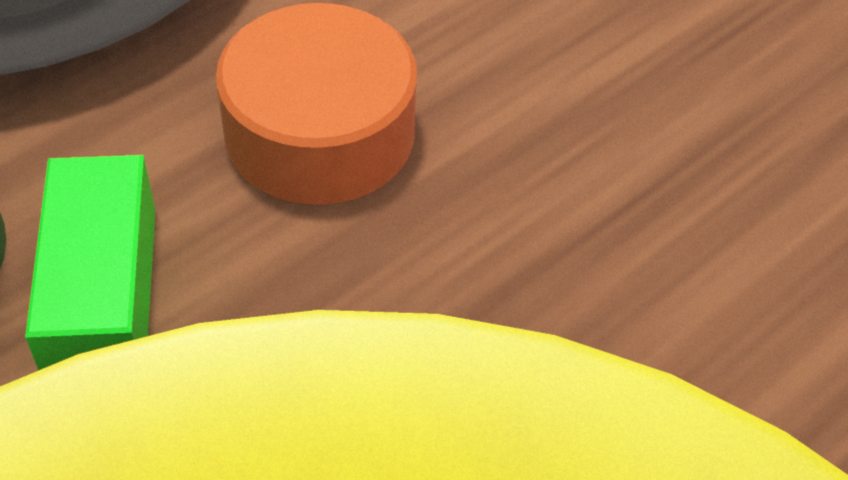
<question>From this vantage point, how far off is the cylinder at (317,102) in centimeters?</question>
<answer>28.0cm</answer>
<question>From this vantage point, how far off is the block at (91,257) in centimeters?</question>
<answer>25.6cm</answer>
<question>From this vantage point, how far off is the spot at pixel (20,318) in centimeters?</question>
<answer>27.1cm</answer>
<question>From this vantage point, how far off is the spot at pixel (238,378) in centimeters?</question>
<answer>23.9cm</answer>
